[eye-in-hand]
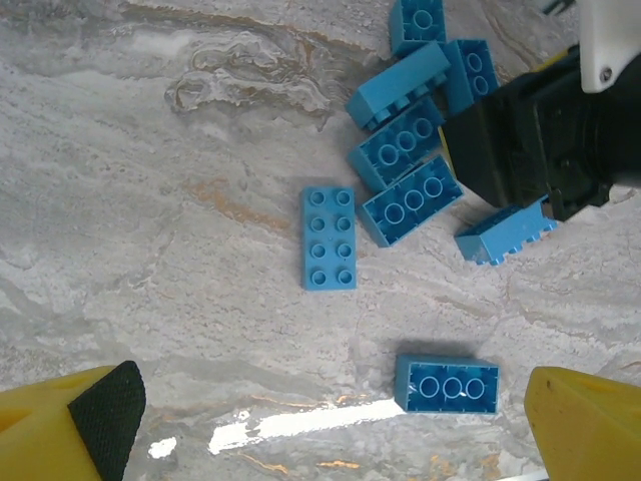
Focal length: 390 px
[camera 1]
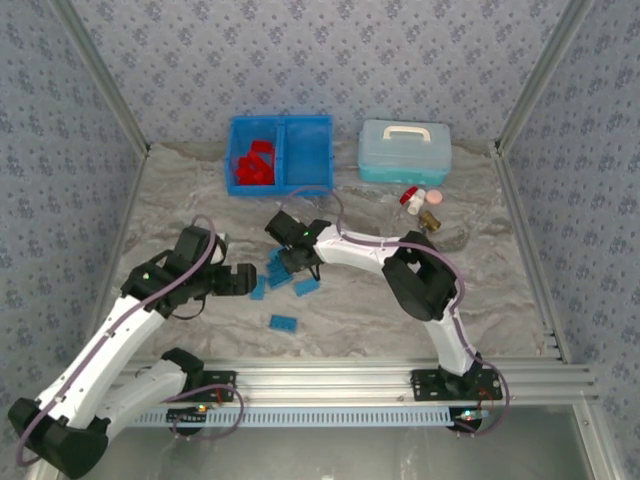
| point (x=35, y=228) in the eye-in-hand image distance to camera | 23 centimetres |
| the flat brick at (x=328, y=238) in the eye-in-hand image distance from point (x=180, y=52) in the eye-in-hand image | 15 centimetres |
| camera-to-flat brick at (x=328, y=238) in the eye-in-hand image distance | 24 centimetres |
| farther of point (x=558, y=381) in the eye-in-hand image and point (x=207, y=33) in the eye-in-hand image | point (x=207, y=33) in the eye-in-hand image |
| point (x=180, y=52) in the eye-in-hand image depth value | 25 centimetres |
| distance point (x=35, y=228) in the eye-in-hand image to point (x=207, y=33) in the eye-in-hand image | 16 centimetres |
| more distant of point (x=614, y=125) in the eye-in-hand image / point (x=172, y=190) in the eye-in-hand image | point (x=172, y=190) in the eye-in-hand image |
